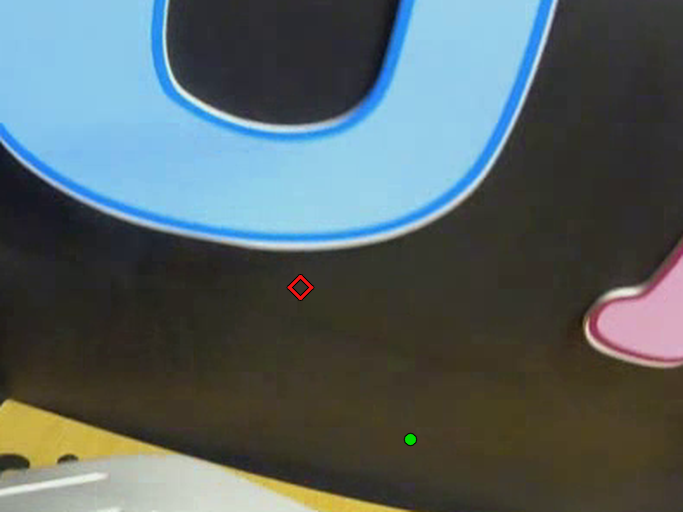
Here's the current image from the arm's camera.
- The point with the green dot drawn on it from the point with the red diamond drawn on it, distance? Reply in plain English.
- The point with the red diamond drawn on it lies at a distance from the point with the green dot drawn on it of about 20.2 cm.
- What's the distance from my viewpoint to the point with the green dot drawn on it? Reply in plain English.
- From the lens, the point with the green dot drawn on it is about 44.4 cm away.
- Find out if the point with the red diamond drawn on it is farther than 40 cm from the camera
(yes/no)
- No
